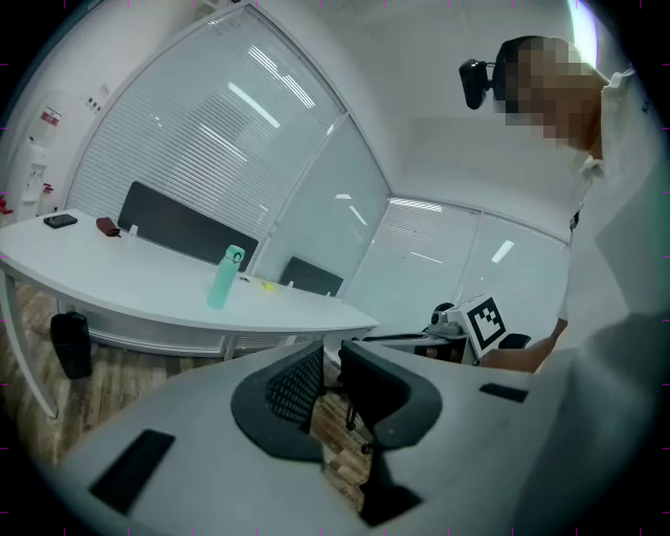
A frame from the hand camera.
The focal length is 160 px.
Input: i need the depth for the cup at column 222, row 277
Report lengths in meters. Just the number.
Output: 0.462
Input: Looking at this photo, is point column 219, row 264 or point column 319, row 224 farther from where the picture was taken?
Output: point column 319, row 224
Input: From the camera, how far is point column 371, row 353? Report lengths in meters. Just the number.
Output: 0.090
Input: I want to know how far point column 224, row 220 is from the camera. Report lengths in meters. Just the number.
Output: 0.805
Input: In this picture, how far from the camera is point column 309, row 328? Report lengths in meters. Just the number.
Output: 0.745
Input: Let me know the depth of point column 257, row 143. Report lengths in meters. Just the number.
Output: 0.765
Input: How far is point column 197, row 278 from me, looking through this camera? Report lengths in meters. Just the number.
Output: 0.562
